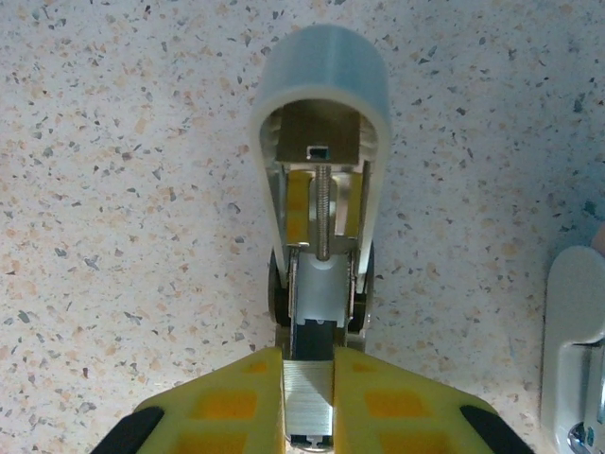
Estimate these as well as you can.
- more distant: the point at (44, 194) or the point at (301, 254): the point at (44, 194)
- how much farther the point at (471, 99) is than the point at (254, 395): 0.047 m
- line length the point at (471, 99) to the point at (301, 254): 0.073 m
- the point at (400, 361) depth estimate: 0.117 m
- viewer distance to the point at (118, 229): 0.125 m
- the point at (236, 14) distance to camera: 0.122 m
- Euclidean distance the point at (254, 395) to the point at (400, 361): 0.064 m
